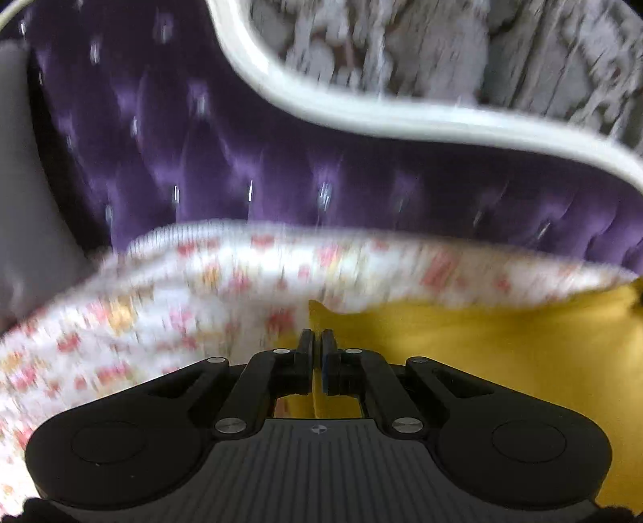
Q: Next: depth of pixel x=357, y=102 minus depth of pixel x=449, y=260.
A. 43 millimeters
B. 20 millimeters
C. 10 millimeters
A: A. 43 millimeters
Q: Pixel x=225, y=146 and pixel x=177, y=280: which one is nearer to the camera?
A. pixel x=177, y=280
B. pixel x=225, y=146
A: A. pixel x=177, y=280
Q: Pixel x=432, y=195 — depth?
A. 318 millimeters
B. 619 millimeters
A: A. 318 millimeters
